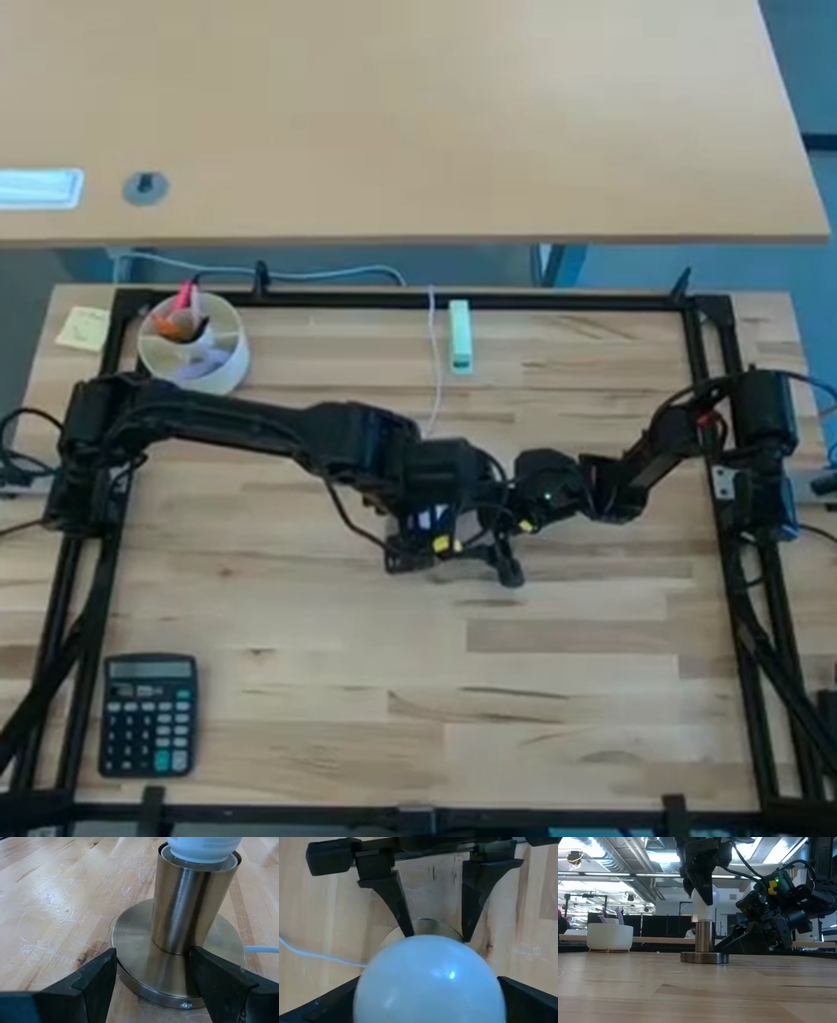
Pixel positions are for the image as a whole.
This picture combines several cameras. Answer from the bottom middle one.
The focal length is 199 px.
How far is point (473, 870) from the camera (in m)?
0.163
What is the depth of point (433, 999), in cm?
7.2
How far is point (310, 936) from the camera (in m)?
0.222
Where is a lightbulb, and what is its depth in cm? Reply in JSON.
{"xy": [428, 997], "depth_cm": 7.2}
